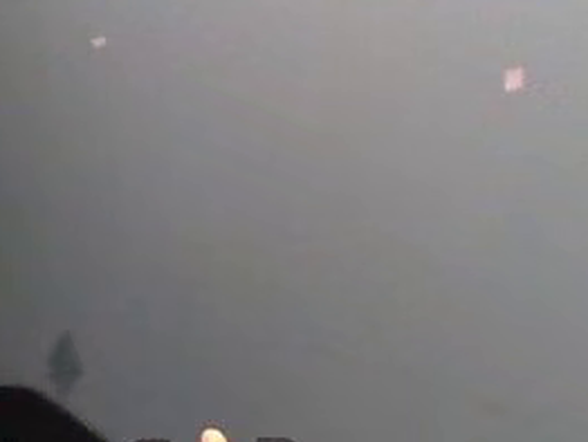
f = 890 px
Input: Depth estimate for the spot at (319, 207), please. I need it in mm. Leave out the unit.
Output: 602
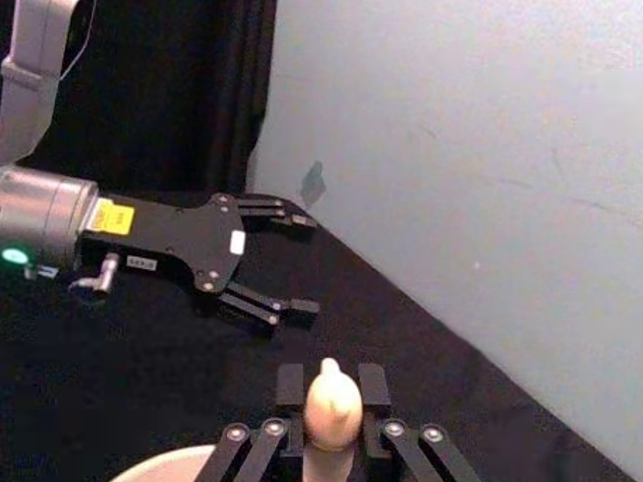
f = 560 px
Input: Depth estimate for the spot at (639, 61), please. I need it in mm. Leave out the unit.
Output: 409
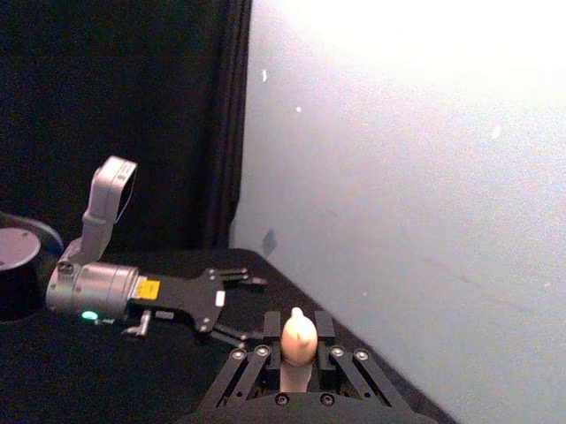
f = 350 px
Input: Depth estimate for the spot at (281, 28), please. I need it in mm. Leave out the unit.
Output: 815
